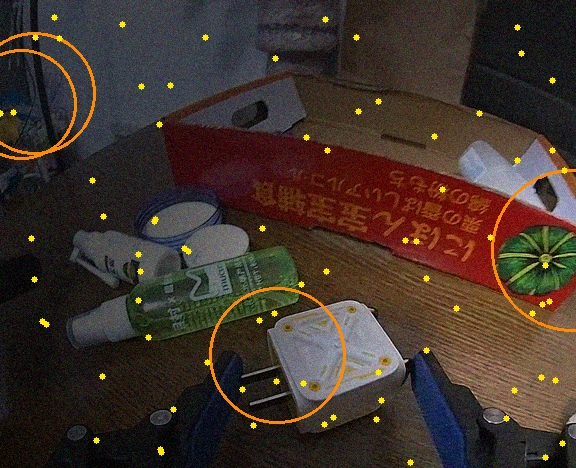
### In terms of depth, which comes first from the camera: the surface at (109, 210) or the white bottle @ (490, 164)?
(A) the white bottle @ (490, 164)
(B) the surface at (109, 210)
(A) the white bottle @ (490, 164)

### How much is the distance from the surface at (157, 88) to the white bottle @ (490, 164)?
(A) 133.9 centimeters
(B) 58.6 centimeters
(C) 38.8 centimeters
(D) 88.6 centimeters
(D) 88.6 centimeters

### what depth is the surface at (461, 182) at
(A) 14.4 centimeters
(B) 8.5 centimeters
(A) 14.4 centimeters

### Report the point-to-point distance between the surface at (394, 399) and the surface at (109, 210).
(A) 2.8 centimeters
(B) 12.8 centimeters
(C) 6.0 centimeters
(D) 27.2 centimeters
(D) 27.2 centimeters

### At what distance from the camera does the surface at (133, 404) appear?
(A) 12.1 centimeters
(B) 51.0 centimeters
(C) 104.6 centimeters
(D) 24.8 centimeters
(A) 12.1 centimeters

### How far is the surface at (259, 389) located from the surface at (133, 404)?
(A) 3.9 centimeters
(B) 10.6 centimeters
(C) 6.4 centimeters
(C) 6.4 centimeters

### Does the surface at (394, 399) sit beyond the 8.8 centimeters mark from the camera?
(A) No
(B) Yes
(B) Yes

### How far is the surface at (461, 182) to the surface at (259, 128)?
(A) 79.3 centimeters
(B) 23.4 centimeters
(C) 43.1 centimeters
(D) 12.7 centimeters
(B) 23.4 centimeters

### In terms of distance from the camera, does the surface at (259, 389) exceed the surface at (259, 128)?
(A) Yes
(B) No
(B) No

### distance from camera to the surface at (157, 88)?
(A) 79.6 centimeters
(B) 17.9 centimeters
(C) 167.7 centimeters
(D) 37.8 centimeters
(A) 79.6 centimeters

